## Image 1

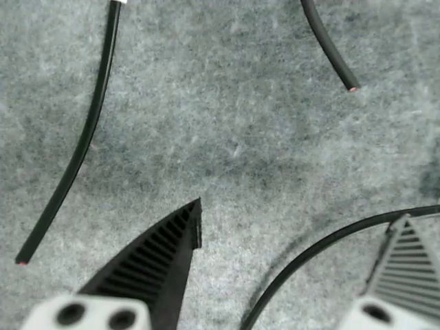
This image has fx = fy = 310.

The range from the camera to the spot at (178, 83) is 0.150 meters.
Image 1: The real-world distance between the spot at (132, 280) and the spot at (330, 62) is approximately 0.123 meters.
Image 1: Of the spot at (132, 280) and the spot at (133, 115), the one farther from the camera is the spot at (133, 115).
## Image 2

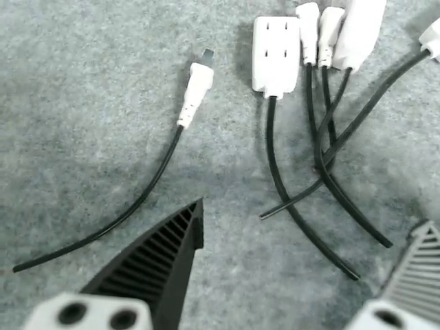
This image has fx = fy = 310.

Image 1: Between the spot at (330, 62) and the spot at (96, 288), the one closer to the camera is the spot at (96, 288).
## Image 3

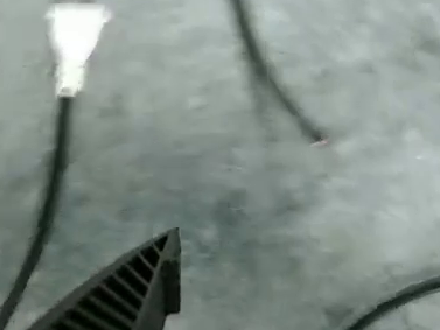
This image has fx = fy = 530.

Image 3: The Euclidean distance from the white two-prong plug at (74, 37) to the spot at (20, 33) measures 0.028 meters.
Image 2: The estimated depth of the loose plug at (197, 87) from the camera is 0.190 meters.
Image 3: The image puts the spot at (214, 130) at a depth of 0.224 meters.
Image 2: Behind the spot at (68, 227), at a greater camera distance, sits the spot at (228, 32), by 0.047 meters.
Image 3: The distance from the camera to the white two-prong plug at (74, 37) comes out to 0.242 meters.
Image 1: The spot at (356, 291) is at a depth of 0.159 meters.
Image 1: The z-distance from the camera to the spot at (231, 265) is 0.161 meters.
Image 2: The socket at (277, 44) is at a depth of 0.198 meters.
